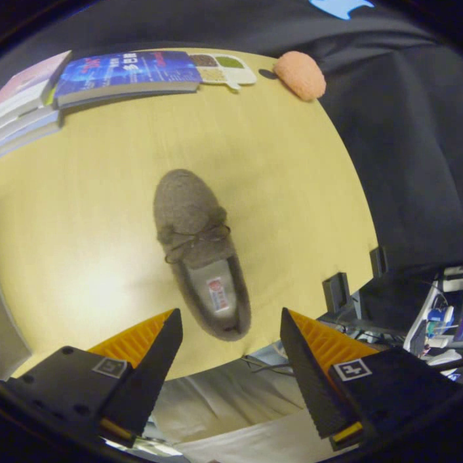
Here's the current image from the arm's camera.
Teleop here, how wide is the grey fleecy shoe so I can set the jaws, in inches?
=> 2.8 in
